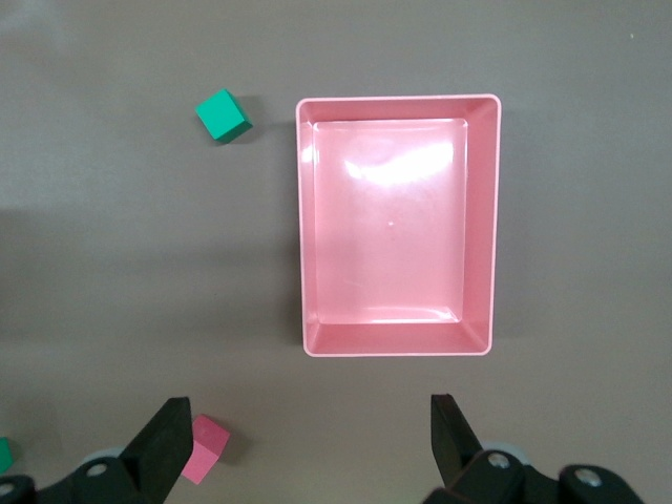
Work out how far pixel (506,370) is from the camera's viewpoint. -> Approx. 24.5in
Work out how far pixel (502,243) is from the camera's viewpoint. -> Approx. 23.3in
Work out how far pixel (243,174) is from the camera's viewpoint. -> Approx. 23.3in
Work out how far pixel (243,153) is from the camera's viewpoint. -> Approx. 23.1in
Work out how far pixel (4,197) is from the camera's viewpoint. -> Approx. 24.0in
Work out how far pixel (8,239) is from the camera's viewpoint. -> Approx. 24.4in
